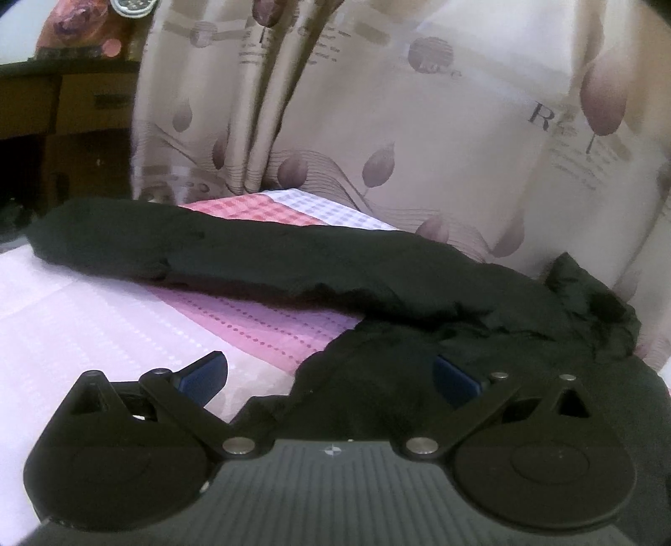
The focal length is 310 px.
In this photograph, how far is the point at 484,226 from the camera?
1.572 feet

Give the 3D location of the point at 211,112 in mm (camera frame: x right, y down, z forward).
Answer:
(-289, -398, 630)

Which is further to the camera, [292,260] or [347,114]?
[347,114]

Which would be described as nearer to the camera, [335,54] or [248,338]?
[248,338]

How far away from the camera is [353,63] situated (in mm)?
430

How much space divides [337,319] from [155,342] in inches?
5.60

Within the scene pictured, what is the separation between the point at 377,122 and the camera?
491 mm

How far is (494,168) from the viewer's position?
0.440m

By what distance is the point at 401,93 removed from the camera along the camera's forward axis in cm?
45.5

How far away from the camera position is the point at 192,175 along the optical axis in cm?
71.4

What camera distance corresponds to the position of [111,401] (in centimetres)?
6.7

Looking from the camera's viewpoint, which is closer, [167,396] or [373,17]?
[167,396]

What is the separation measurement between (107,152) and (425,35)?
749mm

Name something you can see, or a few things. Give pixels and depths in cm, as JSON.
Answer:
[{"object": "pink checked bedsheet", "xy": [105, 311], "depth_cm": 17.4}, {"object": "black garment", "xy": [260, 256], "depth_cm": 23.0}, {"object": "patterned beige curtain", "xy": [399, 117], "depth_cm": 47.7}]

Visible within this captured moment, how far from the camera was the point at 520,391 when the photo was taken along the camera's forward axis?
80 millimetres

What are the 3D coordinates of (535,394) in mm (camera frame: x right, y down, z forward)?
(62, 35, 76)

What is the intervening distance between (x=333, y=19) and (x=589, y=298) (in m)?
0.605

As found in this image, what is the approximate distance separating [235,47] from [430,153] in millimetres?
502
